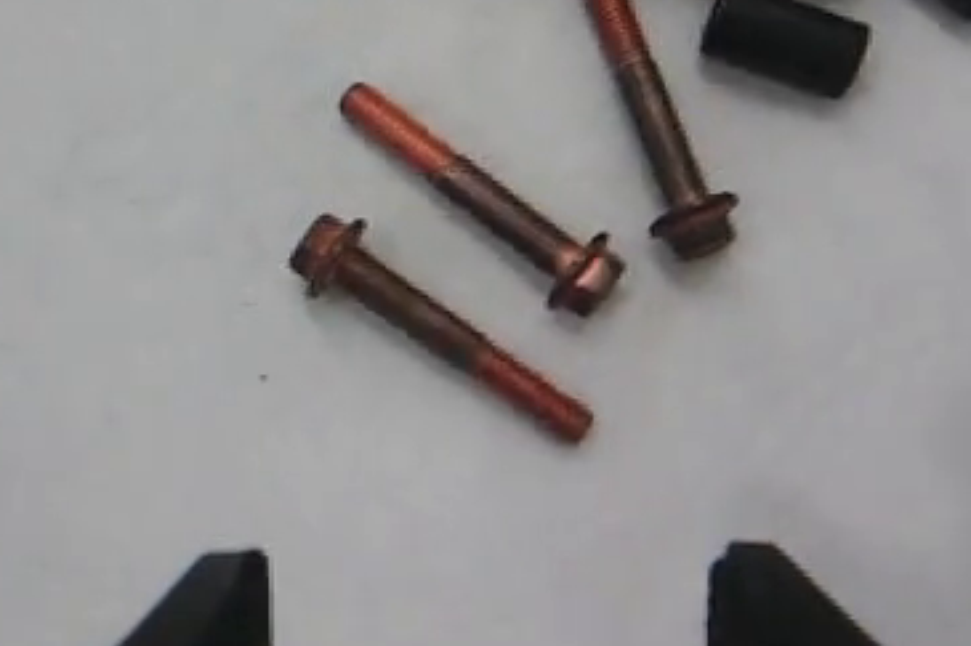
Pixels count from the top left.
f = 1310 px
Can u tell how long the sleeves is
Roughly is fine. At full length, the sleeves measure close to 34 millimeters.
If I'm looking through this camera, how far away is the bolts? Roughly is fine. The depth at the bolts is 283 millimeters.
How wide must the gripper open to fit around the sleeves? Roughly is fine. The estimated width of the sleeves is 18 millimeters.
